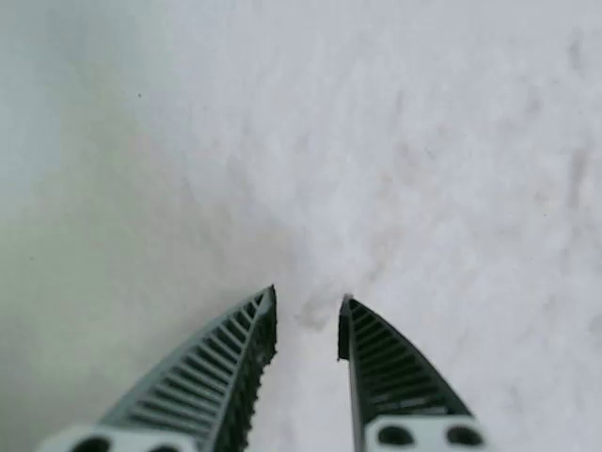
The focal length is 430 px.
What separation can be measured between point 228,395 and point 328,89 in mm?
98

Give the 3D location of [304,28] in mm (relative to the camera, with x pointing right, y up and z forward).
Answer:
(4, 63, 142)

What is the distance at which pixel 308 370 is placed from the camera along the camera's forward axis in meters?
0.143

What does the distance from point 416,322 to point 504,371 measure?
3.1 cm

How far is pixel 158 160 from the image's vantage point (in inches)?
5.85

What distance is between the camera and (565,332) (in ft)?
0.435

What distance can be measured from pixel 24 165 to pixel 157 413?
113 mm

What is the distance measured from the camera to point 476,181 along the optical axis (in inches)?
5.36

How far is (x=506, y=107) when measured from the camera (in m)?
0.135

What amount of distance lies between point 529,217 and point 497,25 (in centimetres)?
6.1

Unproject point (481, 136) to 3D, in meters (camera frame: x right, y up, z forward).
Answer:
(0.060, 0.027, 0.136)

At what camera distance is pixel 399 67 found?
13.8 centimetres

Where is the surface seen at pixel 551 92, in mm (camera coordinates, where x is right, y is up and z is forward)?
(81, 40, 133)

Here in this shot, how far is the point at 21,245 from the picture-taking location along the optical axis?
154 millimetres

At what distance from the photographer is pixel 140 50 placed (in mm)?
149

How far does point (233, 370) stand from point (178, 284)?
59 mm

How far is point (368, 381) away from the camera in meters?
0.095

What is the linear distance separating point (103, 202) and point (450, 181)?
0.118m
